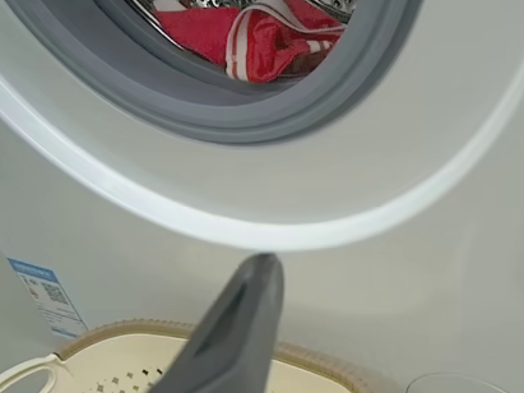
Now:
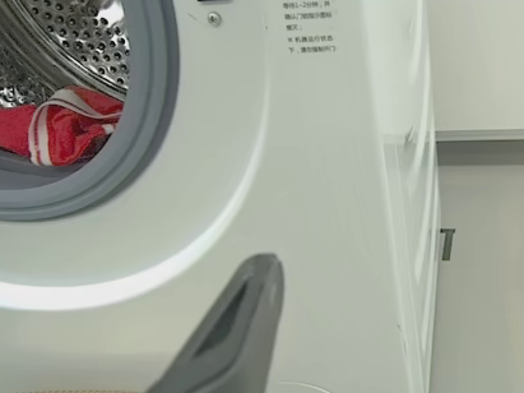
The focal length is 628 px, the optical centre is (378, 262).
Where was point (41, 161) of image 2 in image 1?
[237, 75]
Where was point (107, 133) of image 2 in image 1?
[315, 51]
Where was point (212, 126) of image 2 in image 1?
[454, 60]
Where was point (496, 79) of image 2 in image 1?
out of view
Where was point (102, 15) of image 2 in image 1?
out of view
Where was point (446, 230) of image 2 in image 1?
out of view
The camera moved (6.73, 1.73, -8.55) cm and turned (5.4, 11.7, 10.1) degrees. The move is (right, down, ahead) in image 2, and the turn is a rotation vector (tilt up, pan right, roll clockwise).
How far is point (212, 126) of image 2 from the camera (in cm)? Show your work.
Match in image 1: (454, 60)
Lens distortion: small
Without the rotation = (454, 60) rotated by (-5.4, -11.7, -10.1) degrees = (295, 124)
Parallax in x = 295 − 212 = 83 px
Pixels from centre = 295 − 378 = -83 px
Depth = (focal length × move right − pixels from centre × move ahead) ÷ parallax = (628 × 6.73 − (-83) × (-8.55)) ÷ 83 = (4226.44 − 709.65) ÷ 83 = 3516.79 ÷ 83 = 42.4 cm
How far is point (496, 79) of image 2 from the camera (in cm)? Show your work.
Match in image 1: out of view, so can't triangulate
Estimated depth ≈ 98.3 cm
